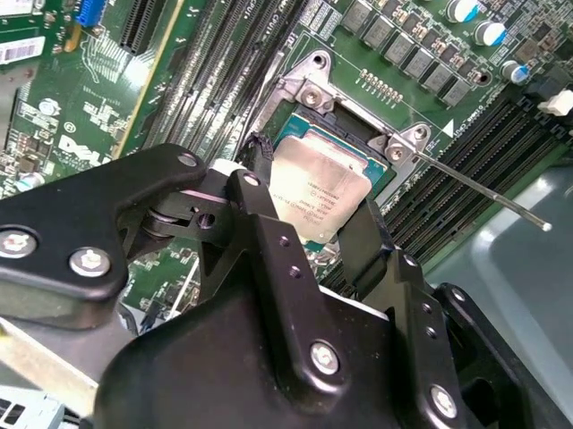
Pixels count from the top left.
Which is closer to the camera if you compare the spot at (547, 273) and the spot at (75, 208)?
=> spot at (75, 208)
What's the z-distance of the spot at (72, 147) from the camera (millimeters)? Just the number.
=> 173
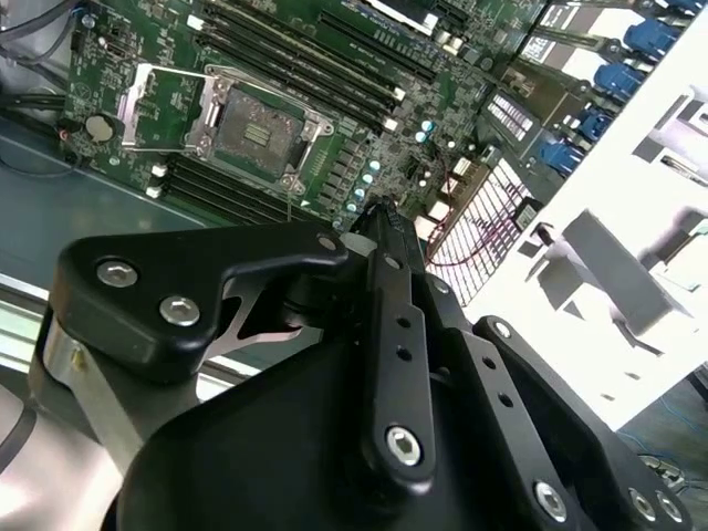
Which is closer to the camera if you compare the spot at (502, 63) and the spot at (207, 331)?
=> spot at (207, 331)
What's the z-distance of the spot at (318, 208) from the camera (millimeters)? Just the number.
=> 373
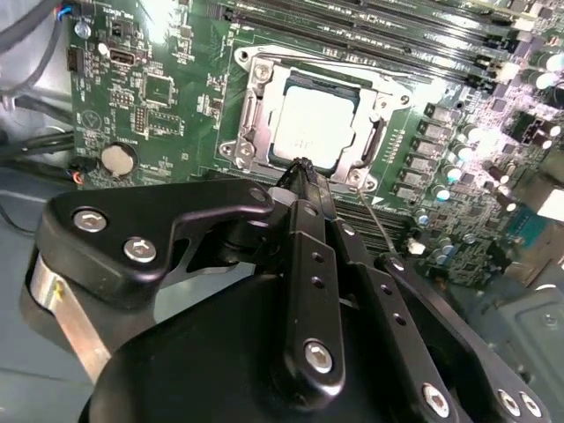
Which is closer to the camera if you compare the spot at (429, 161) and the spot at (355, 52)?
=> spot at (355, 52)
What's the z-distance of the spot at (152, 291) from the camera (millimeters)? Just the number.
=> 74
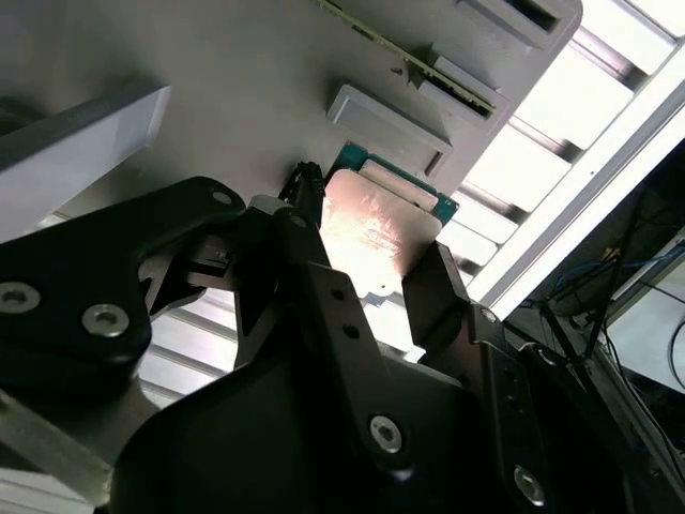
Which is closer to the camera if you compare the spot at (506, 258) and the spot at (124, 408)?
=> spot at (124, 408)
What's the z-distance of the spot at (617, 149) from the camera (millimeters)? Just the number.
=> 206
